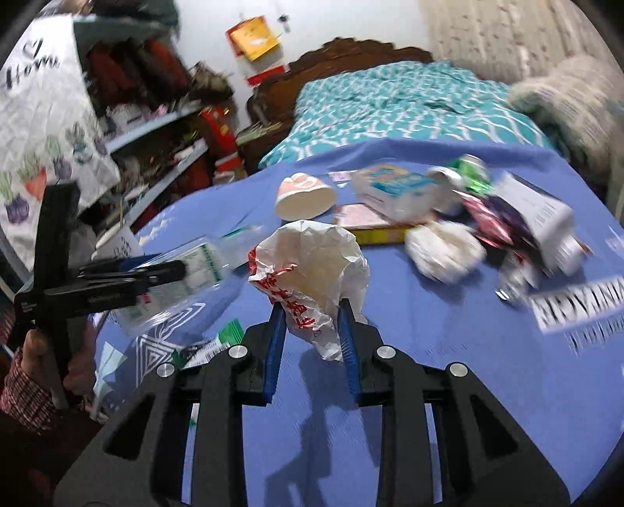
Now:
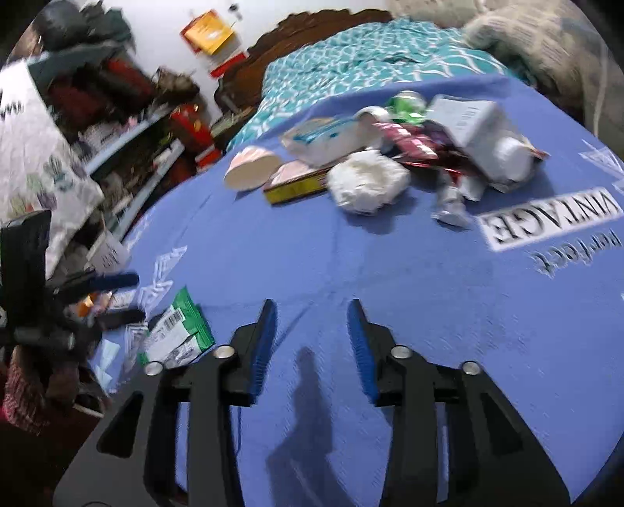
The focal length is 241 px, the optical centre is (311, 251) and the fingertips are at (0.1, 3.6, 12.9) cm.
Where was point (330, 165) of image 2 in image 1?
[408, 223]
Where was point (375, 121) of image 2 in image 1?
[452, 187]
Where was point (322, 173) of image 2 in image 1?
[398, 228]
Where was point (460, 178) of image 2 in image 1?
[523, 262]
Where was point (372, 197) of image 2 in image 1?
[457, 270]
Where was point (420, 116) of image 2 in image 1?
[483, 186]
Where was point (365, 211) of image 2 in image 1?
[445, 282]
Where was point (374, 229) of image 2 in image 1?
[445, 297]
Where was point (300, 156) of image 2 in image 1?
[370, 202]
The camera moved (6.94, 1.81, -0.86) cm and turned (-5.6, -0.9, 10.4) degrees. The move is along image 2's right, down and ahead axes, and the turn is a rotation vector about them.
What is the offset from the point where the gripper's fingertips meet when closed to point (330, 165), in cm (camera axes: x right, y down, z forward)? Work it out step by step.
Same point in image 1: (408, 223)
Lens distortion: small
Without the rotation = (408, 223) rotated by (5.6, 0.9, -10.4) degrees = (405, 181)
Disparity in x = 405 - 330 = 75 px
Pixels from centre = 405 - 311 = 94 px
Depth = (focal length * move right - pixels from centre * move ahead) / disparity = (241 * 6.94 - 94 * (-0.86)) / 75 = (1672.54 - (-80.84)) / 75 = 1753.38 / 75 = 23.4 cm
Right of the camera ≈ 1.9 cm
Down from the camera ≈ -8.7 cm
Offset = (right, down, depth) - fingertips = (1.9, -8.7, 23.4) - (0.1, 3.6, 12.9) = (1.8, -12.3, 10.5) cm
If I closed now, would that point be between the fingertips? no
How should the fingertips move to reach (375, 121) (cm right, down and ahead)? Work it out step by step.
Same point in image 1: (452, 187)
Lens distortion: too large to triangulate
Estimated depth ≈ 22.4 cm
Right of the camera ≈ 6.8 cm
Down from the camera ≈ -13.8 cm
Offset = (right, down, depth) - fingertips = (6.8, -13.8, 22.4) - (0.1, 3.6, 12.9) = (6.7, -17.4, 9.5) cm
If I closed now, would that point be between the fingertips? no
